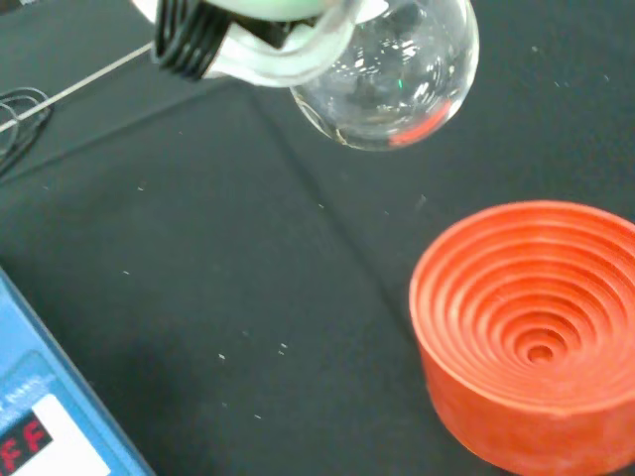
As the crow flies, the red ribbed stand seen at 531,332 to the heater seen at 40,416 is 7.9 in.
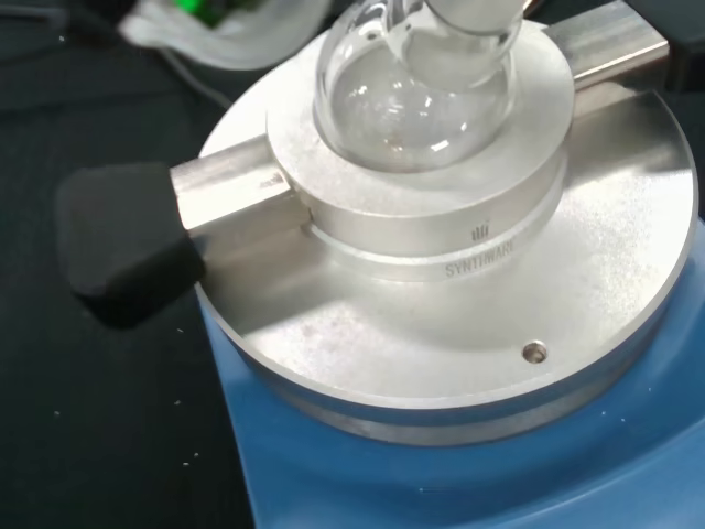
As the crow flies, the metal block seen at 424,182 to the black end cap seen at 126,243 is 2.9 in.
